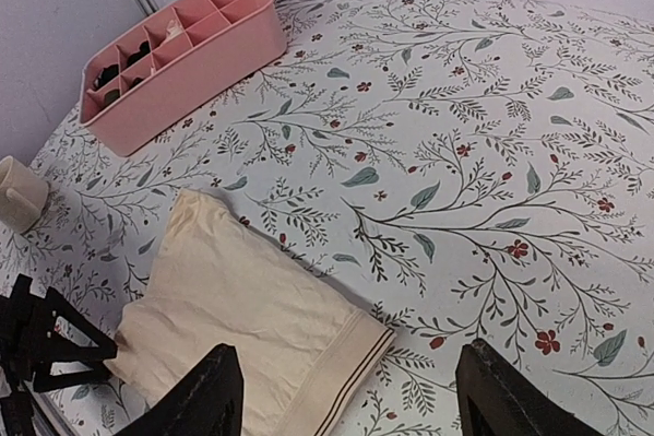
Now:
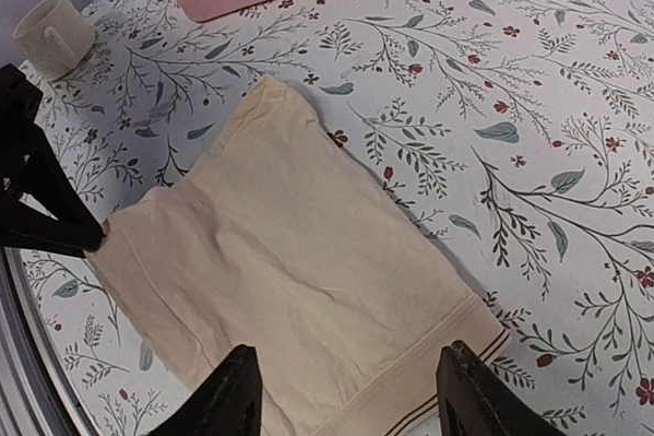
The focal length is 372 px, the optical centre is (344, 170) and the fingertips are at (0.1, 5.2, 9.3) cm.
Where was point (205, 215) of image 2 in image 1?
[166, 304]
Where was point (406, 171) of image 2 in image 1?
[295, 232]
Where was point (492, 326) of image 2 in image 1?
[376, 329]
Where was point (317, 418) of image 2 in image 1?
[268, 426]
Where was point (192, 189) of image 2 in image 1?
[154, 289]
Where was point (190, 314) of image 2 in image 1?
[171, 379]
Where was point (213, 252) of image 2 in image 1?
[175, 328]
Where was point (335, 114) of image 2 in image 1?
[238, 204]
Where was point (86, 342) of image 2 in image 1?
[105, 426]
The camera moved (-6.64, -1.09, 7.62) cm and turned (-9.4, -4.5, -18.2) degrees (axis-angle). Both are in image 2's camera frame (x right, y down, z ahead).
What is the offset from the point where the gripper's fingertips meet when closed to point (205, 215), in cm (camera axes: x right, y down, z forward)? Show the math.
In image 1: (166, 304)
Lens distortion: too large to triangulate
Estimated depth ~ 24.2 cm
Right of the camera ~ -9.5 cm
Down from the camera ~ 3.1 cm
From the fingertips = (right, down, depth) - fingertips = (-9.5, 3.1, 24.2) - (0.1, 5.2, 9.3) = (-9.6, -2.1, 14.9) cm
Would closing now pinch that exact spot? no
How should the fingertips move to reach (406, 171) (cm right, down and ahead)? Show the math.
In image 1: (295, 232)
Lens distortion: small
Corrected for the turn = (295, 232) rotated by (9.4, 4.5, 18.2) degrees = (317, 158)
Shift in x = 317 - 406 = -89 px
Pixels from centre = 317 - 344 = -27 px
Depth = (focal length * move right - pixels from centre * move ahead) / shift = (372 * (-6.64) - (-27) * 7.62) / (-89) = (-2470.08 - (-205.74)) / (-89) = -2264.34 / (-89) = 25.4 cm
Right of the camera = (x - centre x) * depth / focal length = (406 - 344) * 25.4 / 372 = 4.2 cm
Down from the camera = (y - centre y) * depth / focal length = (171 - 170) * 25.4 / 372 = 0.1 cm
From the fingertips = (right, down, depth) - fingertips = (4.2, 0.1, 25.4) - (0.1, 5.2, 9.3) = (4.1, -5.1, 16.1) cm
Would closing now pinch that exact spot? no
